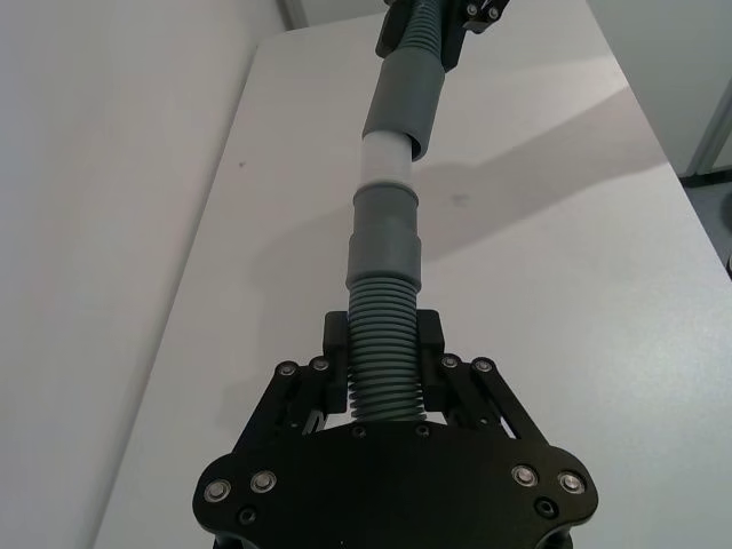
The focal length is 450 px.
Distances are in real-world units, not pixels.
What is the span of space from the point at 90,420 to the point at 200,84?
0.39 meters

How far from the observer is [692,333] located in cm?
29.3

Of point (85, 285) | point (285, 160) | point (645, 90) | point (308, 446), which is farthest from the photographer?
point (645, 90)

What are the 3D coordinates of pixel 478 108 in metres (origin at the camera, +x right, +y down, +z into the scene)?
(0.122, -0.180, 0.479)

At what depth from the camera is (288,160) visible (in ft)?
1.66

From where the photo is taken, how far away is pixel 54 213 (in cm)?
30.9

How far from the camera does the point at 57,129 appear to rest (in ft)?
1.04

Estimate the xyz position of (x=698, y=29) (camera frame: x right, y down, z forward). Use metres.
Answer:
(0.614, -0.456, 0.822)

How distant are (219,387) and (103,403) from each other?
3.32 inches

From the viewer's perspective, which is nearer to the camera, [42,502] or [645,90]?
[42,502]

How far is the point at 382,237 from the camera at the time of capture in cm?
17.0

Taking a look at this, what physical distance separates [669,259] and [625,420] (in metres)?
0.13

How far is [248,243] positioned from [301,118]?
0.646 ft

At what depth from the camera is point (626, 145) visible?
40.2 cm

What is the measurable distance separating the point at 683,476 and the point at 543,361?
9.6 centimetres

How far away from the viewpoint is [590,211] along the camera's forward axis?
0.37 m

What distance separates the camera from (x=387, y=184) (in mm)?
180

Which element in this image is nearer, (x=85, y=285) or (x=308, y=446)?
(x=308, y=446)

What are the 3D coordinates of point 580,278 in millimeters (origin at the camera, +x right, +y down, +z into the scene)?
(161, 1, 335)

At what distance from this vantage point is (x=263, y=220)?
459 mm

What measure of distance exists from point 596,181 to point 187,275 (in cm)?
38.4

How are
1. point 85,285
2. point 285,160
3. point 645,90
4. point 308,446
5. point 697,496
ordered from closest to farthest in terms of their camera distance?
point 308,446 → point 697,496 → point 85,285 → point 285,160 → point 645,90

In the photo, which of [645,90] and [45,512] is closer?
[45,512]
